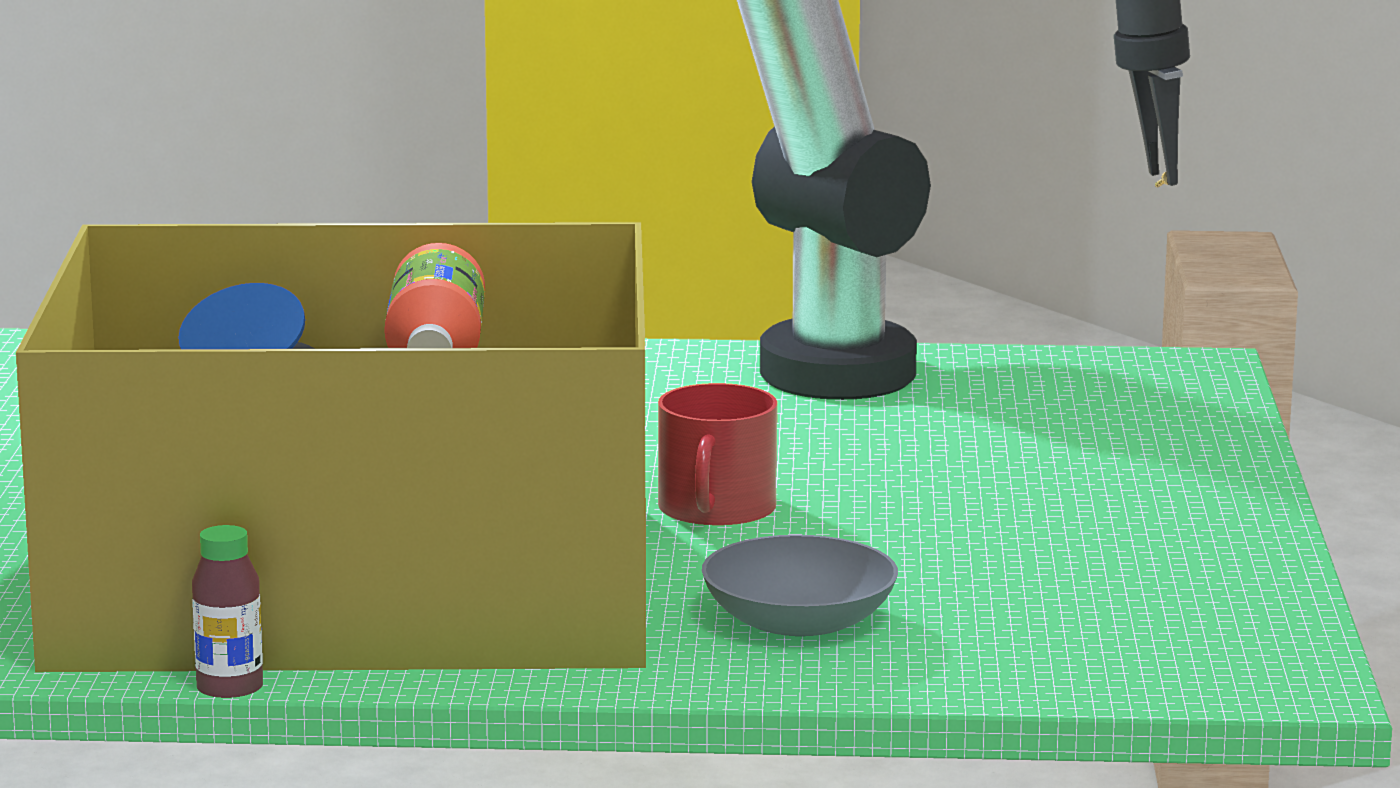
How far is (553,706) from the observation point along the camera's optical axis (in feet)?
7.357

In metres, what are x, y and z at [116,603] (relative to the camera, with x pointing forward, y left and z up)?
(2.278, 0.380, -0.136)

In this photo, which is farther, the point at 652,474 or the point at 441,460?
the point at 652,474

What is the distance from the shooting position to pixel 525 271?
2.522m

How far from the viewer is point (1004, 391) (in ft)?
9.356

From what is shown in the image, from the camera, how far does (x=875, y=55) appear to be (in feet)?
18.841

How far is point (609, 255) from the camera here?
2520 millimetres

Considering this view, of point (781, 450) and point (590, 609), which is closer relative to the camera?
point (590, 609)

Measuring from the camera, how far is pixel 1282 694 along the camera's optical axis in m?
2.265

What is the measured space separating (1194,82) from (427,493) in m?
3.103

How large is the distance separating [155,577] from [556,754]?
1.677 meters

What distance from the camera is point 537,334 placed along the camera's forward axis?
2.537 meters

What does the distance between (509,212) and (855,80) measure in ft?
5.143

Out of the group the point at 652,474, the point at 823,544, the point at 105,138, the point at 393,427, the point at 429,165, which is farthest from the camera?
the point at 429,165

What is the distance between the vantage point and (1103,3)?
5299 mm

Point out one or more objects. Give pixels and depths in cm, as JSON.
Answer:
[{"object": "coaster", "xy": [244, 319], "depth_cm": 245.3}, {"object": "bottle", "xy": [226, 615], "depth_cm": 223.5}]

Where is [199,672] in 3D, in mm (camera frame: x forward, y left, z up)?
(2258, 323, -180)

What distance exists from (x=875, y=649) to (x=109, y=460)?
0.520 m
